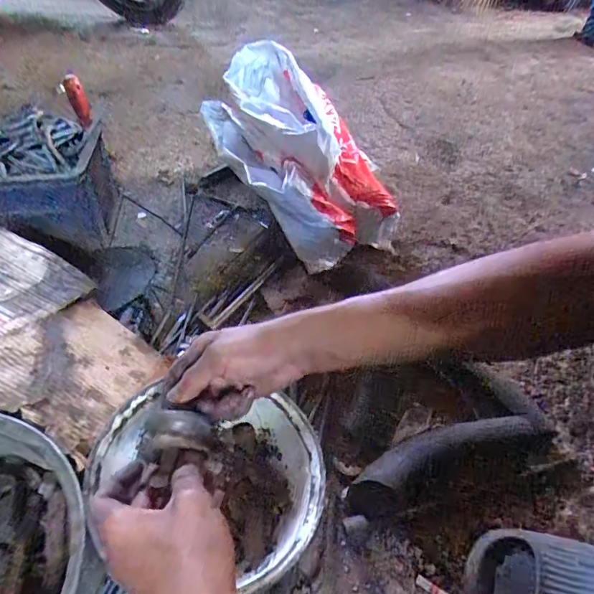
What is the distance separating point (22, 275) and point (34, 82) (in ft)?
3.825

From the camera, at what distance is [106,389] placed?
0.471 m

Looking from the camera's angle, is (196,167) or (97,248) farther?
(196,167)

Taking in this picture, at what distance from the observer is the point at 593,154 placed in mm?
1080

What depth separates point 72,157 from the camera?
788mm

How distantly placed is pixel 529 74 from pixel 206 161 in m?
1.080

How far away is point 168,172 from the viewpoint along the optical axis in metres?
1.017

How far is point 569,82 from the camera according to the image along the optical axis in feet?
4.327

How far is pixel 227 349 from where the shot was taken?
13.95 inches

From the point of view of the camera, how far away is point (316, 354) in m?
0.372

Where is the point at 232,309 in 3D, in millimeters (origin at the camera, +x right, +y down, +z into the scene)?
(-99, 19, 659)

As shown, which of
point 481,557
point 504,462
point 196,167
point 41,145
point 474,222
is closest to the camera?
point 481,557

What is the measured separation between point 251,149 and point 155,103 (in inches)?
25.75

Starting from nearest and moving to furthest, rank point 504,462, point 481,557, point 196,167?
point 481,557 → point 504,462 → point 196,167

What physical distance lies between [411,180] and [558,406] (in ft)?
1.904

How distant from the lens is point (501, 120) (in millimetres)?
1184

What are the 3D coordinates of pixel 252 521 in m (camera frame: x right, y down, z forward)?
(-0.048, 0.244, 0.468)

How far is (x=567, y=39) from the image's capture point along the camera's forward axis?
1.528 m

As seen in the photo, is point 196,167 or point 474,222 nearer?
point 474,222

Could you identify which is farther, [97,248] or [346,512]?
[97,248]

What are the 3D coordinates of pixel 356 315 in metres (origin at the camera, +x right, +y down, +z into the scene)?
(0.050, 0.015, 0.362)

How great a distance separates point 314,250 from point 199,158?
476 mm

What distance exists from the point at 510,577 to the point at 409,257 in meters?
0.524
